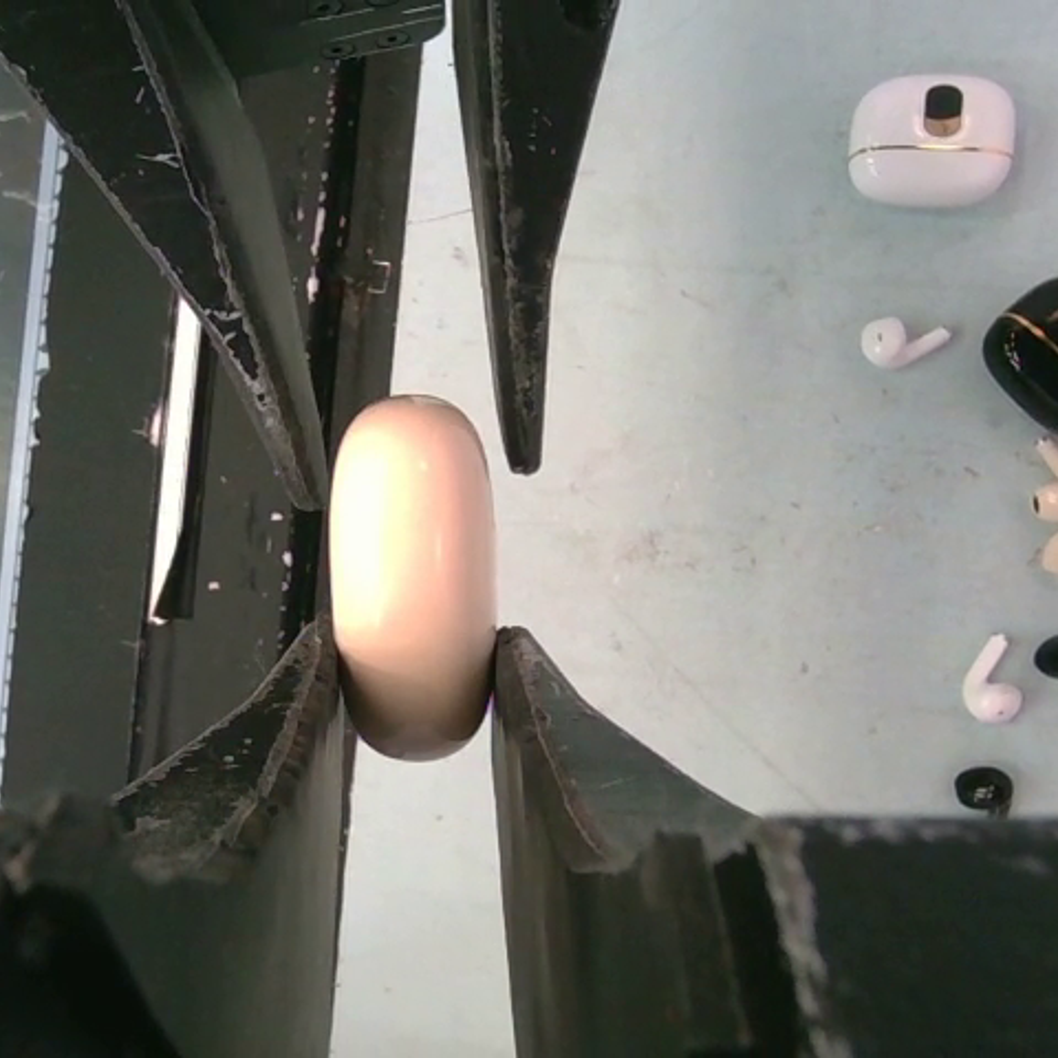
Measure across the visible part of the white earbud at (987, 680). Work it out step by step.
True size ≈ 2.5 cm
Edges: (980, 650), (998, 720)
Size in pixels = √((998 - 980)² + (720 - 650)²) = 72 px
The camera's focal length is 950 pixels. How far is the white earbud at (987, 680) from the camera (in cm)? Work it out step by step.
Distance = focal length × true size / size in pixels = 950 × 2.5 / 72 = 33.0 cm
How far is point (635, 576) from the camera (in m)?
0.36
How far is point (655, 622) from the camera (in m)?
0.36
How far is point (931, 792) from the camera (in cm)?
34.3
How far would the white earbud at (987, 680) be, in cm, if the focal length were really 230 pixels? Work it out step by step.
Distance = focal length × true size / size in pixels = 230 × 2.5 / 72 = 8.0 cm
